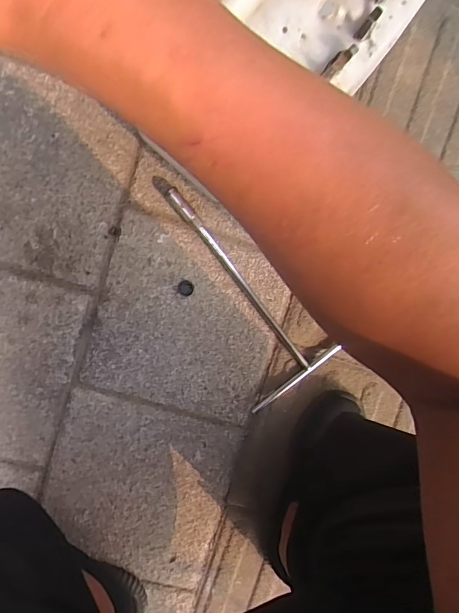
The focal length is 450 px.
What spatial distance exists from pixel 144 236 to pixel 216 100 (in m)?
0.450

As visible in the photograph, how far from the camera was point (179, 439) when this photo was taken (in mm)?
624

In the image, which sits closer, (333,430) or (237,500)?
(333,430)

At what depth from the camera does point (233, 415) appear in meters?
0.629

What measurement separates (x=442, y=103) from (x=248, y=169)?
57.0 cm

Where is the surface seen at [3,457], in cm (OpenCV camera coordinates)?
(-30.3, 20.2, 60.0)

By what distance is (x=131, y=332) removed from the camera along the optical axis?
1.972 ft

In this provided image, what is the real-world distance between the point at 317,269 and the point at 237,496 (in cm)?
54.4

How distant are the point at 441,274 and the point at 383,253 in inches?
0.89

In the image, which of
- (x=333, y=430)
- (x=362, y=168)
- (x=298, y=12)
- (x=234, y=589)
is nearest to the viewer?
(x=362, y=168)

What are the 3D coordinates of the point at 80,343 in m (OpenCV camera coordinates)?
(-0.199, 0.049, 0.597)

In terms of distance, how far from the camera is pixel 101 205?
576mm

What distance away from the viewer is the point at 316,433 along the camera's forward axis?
0.570 metres

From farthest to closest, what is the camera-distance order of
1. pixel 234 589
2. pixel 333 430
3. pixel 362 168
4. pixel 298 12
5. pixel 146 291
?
pixel 234 589 → pixel 146 291 → pixel 333 430 → pixel 298 12 → pixel 362 168

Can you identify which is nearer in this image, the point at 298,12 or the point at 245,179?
the point at 245,179

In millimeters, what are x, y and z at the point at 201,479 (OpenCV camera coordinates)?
(-40, 245, 633)

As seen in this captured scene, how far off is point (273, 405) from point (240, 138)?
521mm

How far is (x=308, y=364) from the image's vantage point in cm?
61.5

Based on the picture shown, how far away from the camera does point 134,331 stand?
0.601 m

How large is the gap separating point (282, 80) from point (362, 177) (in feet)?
0.145

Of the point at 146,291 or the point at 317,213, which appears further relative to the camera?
the point at 146,291

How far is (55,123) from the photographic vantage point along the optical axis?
55.6 centimetres

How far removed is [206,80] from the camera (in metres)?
0.146
